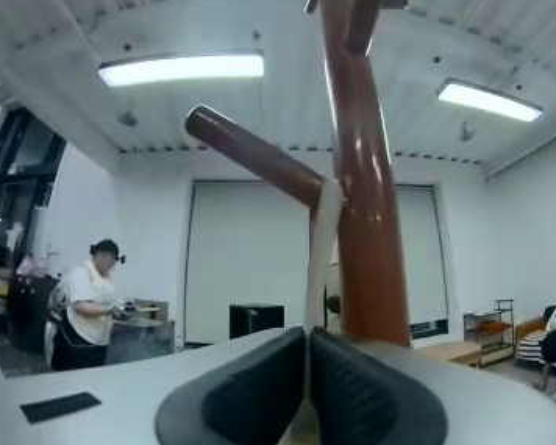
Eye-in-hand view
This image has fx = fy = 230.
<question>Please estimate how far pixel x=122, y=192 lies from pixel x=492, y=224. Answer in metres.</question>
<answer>6.601 metres</answer>
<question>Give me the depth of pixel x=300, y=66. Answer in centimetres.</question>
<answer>209.2 centimetres</answer>
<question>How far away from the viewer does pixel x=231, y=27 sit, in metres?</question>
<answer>1.659 metres</answer>
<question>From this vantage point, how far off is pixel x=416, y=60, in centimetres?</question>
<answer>181.3 centimetres</answer>
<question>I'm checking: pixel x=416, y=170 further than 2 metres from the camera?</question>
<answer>yep</answer>
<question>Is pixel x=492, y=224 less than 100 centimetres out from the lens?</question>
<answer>nope</answer>
